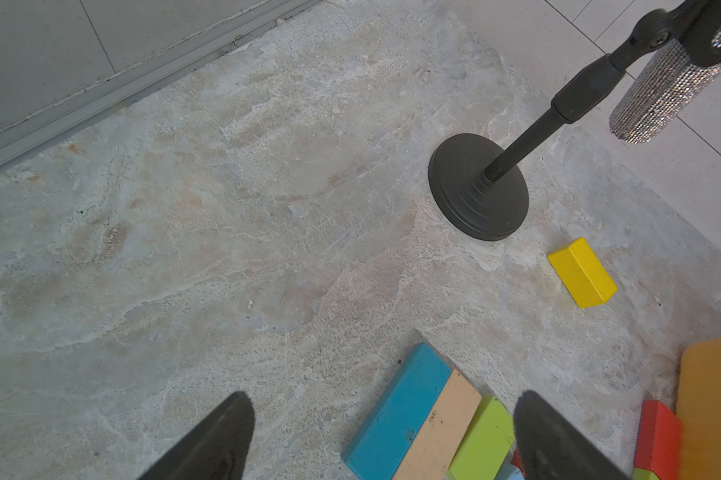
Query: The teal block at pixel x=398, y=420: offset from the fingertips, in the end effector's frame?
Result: 0.8cm to the right / 10.9cm down / 6.4cm forward
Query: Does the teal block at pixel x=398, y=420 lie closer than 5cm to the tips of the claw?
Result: no
